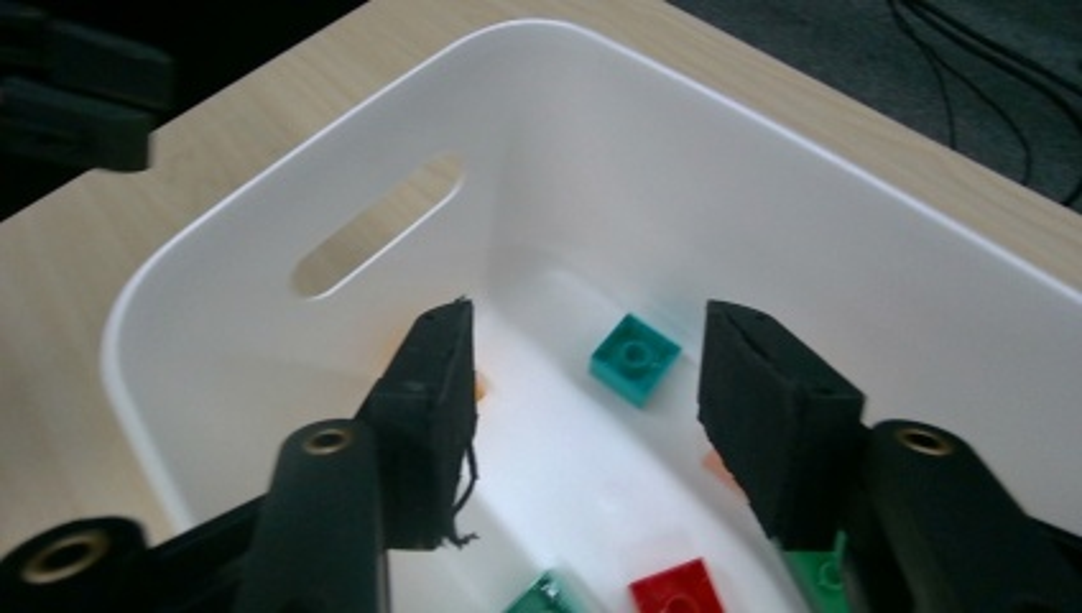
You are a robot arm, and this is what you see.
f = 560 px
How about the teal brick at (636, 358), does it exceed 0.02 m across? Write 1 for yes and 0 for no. 1
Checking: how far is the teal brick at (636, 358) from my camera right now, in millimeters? 265 mm.
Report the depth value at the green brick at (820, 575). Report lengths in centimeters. 21.2 cm.
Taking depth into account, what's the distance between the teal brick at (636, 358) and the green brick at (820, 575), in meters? 0.113 m.
